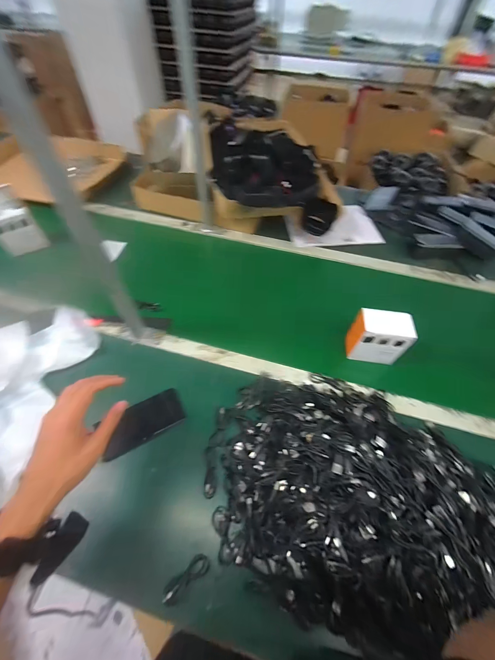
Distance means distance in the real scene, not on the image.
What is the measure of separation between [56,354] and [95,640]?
0.810 metres

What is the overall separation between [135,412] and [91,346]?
0.199 meters

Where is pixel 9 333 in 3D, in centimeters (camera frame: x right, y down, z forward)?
(-48.8, 0.7, 54.8)

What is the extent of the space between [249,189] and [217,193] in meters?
0.087

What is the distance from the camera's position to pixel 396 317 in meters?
0.548

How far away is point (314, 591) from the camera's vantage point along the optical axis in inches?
14.39

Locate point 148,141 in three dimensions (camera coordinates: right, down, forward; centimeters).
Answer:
(-29.0, -55.5, 78.5)

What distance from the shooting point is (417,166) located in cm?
159.7

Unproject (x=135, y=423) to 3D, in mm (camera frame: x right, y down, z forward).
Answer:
(-202, 169, 483)

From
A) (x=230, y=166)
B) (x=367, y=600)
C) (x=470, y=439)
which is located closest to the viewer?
(x=367, y=600)

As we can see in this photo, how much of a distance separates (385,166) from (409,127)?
1.805 feet

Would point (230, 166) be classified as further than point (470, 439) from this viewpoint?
Yes

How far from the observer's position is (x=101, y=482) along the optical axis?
442 mm

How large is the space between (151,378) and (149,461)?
0.153 m

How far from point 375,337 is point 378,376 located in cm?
23.0

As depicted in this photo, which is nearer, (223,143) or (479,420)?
(479,420)

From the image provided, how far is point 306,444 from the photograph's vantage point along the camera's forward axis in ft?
1.401

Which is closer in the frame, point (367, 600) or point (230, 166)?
point (367, 600)

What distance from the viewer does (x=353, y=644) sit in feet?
1.164

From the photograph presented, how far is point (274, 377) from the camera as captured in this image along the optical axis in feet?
1.861

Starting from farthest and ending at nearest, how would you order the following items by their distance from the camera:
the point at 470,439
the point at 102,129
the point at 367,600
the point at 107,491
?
1. the point at 102,129
2. the point at 470,439
3. the point at 107,491
4. the point at 367,600

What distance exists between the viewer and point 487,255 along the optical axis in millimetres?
786

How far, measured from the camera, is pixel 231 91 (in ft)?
7.084
